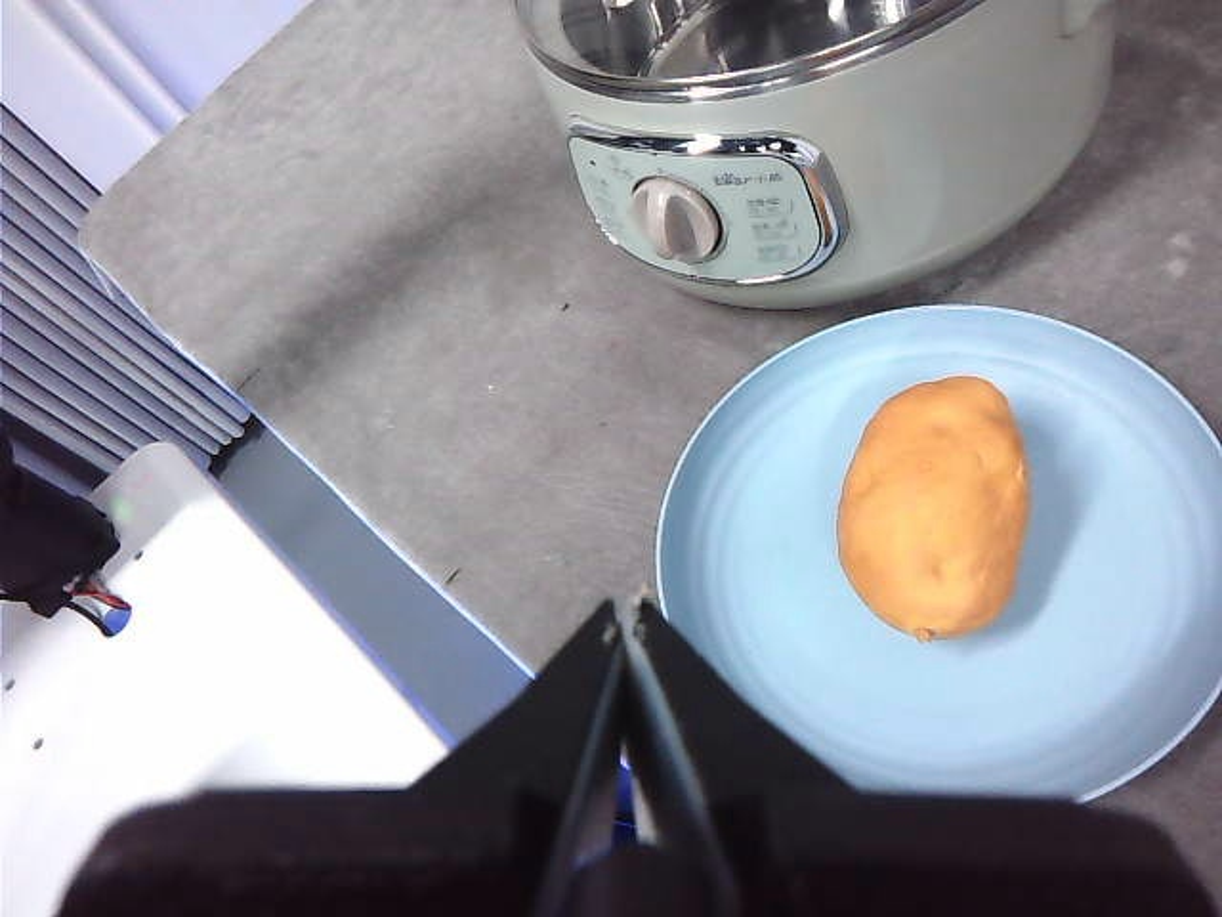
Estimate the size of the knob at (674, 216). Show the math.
Physical span ≈ 3.9 cm
Edge pixels: (648, 178), (704, 258)
Apparent span = √((704 - 648)² + (258 - 178)²) = 98 px
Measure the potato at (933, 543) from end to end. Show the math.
Physical span ≈ 8.8 cm
Edge pixels: (933, 383), (933, 639)
Apparent span = 639 - 383 = 256 px
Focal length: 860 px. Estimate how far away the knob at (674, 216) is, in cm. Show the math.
Distance from the camera = focal length · physical span / apparent span = 860 · 3.9 / 98 = 34.2 cm
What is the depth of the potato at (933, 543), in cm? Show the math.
Distance from the camera = focal length · physical span / apparent span = 860 · 8.8 / 256 = 29.6 cm
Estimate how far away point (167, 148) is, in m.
0.724
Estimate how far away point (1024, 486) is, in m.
0.284
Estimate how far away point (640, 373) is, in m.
0.426
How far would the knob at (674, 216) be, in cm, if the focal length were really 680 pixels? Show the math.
Distance from the camera = focal length · physical span / apparent span = 680 · 3.9 / 98 = 27.1 cm
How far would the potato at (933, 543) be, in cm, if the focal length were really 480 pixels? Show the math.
Distance from the camera = focal length · physical span / apparent span = 480 · 8.8 / 256 = 16.5 cm
